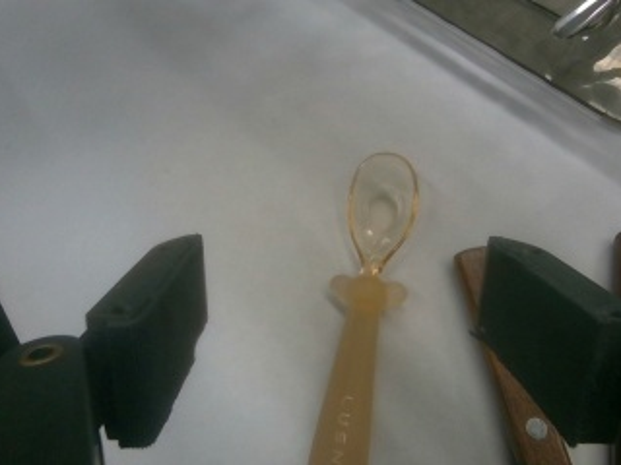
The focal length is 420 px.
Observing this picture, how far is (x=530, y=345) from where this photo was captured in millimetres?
79

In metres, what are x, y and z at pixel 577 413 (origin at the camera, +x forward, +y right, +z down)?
(0.068, 0.043, 0.029)

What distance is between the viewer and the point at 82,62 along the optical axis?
234 mm

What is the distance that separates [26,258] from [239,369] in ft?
0.358

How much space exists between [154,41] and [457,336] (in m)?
0.221

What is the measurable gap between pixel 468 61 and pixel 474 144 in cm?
5.2

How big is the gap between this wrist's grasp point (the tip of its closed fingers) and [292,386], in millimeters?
59

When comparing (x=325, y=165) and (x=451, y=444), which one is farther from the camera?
(x=325, y=165)

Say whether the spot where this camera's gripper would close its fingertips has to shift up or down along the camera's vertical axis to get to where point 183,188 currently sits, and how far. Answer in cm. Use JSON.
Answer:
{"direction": "up", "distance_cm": 2.8}

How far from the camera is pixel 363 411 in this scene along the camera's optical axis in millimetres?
129

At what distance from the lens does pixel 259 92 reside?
0.698ft

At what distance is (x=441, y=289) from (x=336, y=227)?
0.156 ft

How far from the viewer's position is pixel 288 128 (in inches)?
7.88

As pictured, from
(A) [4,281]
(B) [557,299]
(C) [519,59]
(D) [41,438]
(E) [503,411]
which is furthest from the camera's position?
(C) [519,59]

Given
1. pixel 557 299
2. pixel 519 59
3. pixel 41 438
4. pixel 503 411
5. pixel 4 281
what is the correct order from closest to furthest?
pixel 41 438 → pixel 557 299 → pixel 503 411 → pixel 4 281 → pixel 519 59

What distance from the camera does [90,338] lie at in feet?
0.209

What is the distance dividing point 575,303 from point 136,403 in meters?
0.072

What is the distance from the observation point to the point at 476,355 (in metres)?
0.147

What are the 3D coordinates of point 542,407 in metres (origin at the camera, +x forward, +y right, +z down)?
(0.077, 0.042, 0.032)

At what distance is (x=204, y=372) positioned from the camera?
0.151m

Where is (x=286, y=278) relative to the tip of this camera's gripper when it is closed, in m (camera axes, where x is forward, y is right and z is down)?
(0.053, -0.017, 0.009)

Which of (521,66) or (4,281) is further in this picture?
(521,66)

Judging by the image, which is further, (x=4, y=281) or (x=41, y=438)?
(x=4, y=281)

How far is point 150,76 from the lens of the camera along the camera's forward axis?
225mm

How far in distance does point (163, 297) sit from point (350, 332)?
84 mm

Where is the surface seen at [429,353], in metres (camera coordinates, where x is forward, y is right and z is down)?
(0.148, 0.042, 0.043)

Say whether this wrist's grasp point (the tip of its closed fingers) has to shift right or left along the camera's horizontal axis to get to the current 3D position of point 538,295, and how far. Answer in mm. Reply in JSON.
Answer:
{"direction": "right", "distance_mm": 35}
